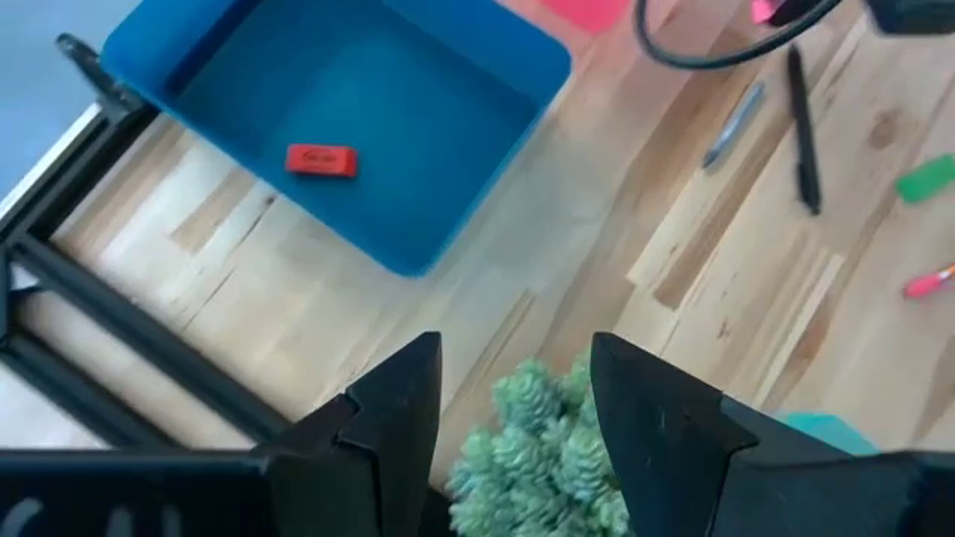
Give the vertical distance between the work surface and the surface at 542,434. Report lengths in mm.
110 mm
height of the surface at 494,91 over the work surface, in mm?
0 mm
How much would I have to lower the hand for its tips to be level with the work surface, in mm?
243 mm
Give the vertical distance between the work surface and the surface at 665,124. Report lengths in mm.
0 mm
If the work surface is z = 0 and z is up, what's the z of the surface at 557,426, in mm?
113 mm
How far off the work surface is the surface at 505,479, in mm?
106 mm
